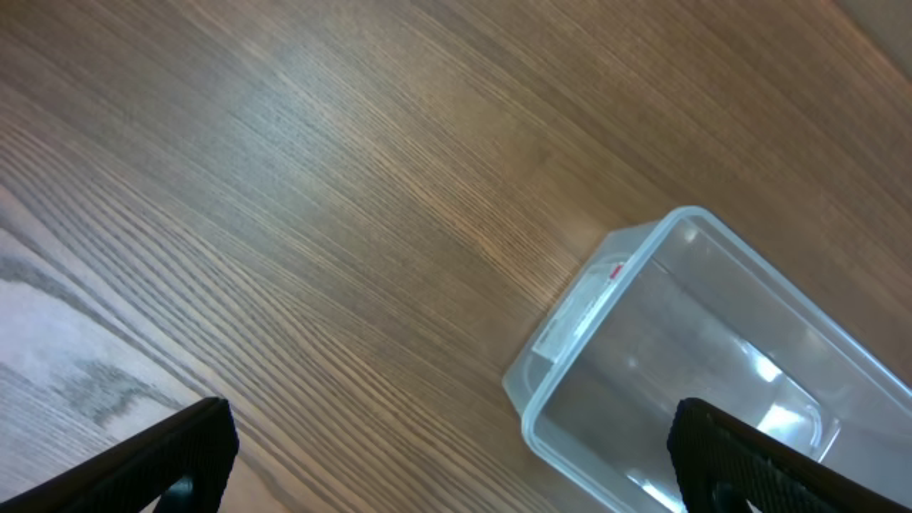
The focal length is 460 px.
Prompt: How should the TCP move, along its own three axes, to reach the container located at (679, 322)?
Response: right 189 millimetres, down 151 millimetres and forward 260 millimetres

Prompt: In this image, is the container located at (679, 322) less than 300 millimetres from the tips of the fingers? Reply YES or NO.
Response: NO

